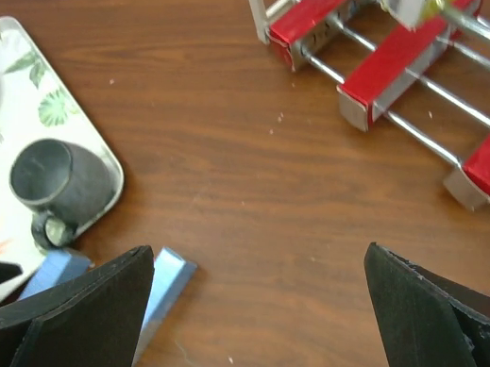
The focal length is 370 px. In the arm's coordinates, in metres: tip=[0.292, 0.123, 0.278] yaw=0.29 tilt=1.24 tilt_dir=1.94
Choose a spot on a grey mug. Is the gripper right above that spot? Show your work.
Grey mug: at (76, 196)
Going straight down, the gripper lands at: (317, 307)
Gap right in the picture ≈ -0.257 m
Gap up in the picture ≈ 0.119 m
Picture right, in the arm's axes = (cos(yaw), sin(yaw)) = (cos(0.29), sin(0.29)) = (0.958, 0.286)
Picture up, in the arm's axes = (-sin(yaw), cos(yaw)) = (-0.286, 0.958)
Move = gap right * picture right + gap up * picture up = -0.257 * (0.958, 0.286) + 0.119 * (-0.286, 0.958) = (-0.280, 0.040) m
Goal = tip + move = (0.292, 0.123) + (-0.280, 0.040) = (0.012, 0.163) m
Length of the move = sqrt((-0.280)^2 + 0.040^2) = 0.283 m
Lined up (within 0.02 m)? 0.283 >= 0.02, so no
